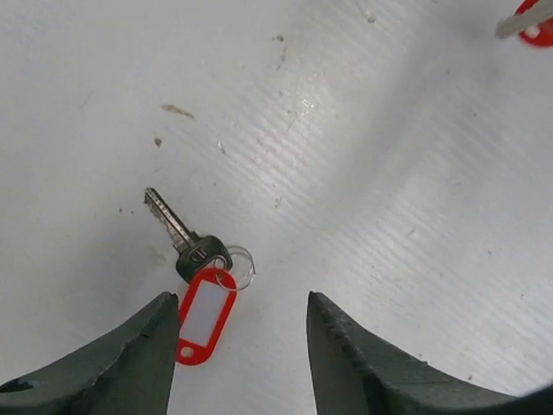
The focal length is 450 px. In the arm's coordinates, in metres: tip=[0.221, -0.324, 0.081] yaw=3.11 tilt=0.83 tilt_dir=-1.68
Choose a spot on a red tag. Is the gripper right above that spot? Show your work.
Red tag: at (551, 31)
Spot straight below the gripper: (235, 278)
Gap right in the picture: about 0.145 m
Gap up in the picture: about 0.114 m
Picture right, in the arm's axes = (cos(yaw), sin(yaw)) = (cos(3.11), sin(3.11)) = (-1.000, 0.032)
Picture up, in the arm's axes = (-sin(yaw), cos(yaw)) = (-0.032, -1.000)
Move = gap right * picture right + gap up * picture up = 0.145 * (-1.000, 0.032) + 0.114 * (-0.032, -1.000) = (-0.149, -0.109) m
Goal = tip + move = (0.221, -0.324) + (-0.149, -0.109) = (0.072, -0.433) m
Length of the move = sqrt((-0.149)^2 + (-0.109)^2) = 0.185 m
Lined up (within 0.02 m)? 0.185 >= 0.02, so no
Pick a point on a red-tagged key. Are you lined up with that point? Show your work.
Red-tagged key: at (206, 307)
Spot straight below the gripper: (235, 278)
Gap right in the picture: about -0.014 m
Gap up in the picture: about -0.013 m
Picture right, in the arm's axes = (cos(yaw), sin(yaw)) = (cos(3.11), sin(3.11)) = (-1.000, 0.032)
Picture up, in the arm's axes = (-sin(yaw), cos(yaw)) = (-0.032, -1.000)
Move = gap right * picture right + gap up * picture up = -0.014 * (-1.000, 0.032) + (-0.013) * (-0.032, -1.000) = (0.014, 0.013) m
Goal = tip + move = (0.221, -0.324) + (0.014, 0.013) = (0.235, -0.311) m
Length of the move = sqrt(0.014^2 + 0.013^2) = 0.019 m
Lined up (within 0.02 m)? 0.019 < 0.02, so yes
